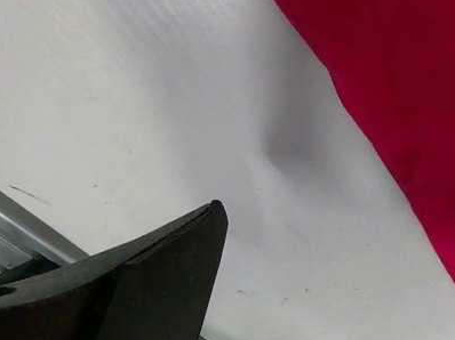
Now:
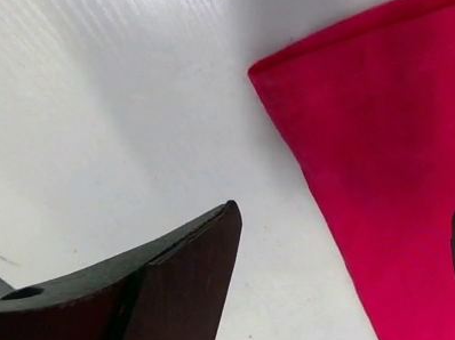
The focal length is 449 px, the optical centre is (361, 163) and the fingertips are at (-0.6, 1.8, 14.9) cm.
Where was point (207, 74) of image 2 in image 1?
out of view
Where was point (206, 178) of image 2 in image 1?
[209, 84]
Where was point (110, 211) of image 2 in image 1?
[114, 134]
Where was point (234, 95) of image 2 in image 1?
out of view
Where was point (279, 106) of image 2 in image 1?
out of view
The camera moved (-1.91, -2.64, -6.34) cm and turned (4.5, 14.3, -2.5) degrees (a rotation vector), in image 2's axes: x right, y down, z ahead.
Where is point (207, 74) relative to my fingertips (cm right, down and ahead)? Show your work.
Same point in image 1: out of view, so can't triangulate
Estimated depth: about 17.7 cm
Right of the camera = (x - centre x) * depth / focal length = (207 - 361) * 17.7 / 449 = -6.1 cm
Down from the camera = (y - centre y) * depth / focal length = (74 - 163) * 17.7 / 449 = -3.5 cm
From the fingertips = (right, down, depth) - fingertips = (-6.1, -3.5, 17.7) - (-0.6, 1.8, 14.9) = (-5.5, -5.3, 2.8) cm
Between the fingers? no
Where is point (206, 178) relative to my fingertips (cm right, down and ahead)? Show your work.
Same point in image 1: (209, 84)
Lens distortion: small
Without the rotation = (209, 84) rotated by (-4.5, -14.3, 2.5) degrees = (76, 103)
Shift in x = 76 - 206 = -130 px
Pixels from centre = 76 - 361 = -285 px
Depth = (focal length * move right - pixels from centre * move ahead) / shift = (449 * (-1.91) - (-285) * (-6.34)) / (-130) = (-857.59 - 1806.9) / (-130) = -2664.49 / (-130) = 20.5 cm
Right of the camera = (x - centre x) * depth / focal length = (206 - 361) * 20.5 / 449 = -7.1 cm
Down from the camera = (y - centre y) * depth / focal length = (178 - 163) * 20.5 / 449 = 0.7 cm
From the fingertips = (right, down, depth) - fingertips = (-7.1, 0.7, 20.5) - (-0.6, 1.8, 14.9) = (-6.5, -1.1, 5.6) cm
Between the fingers? no
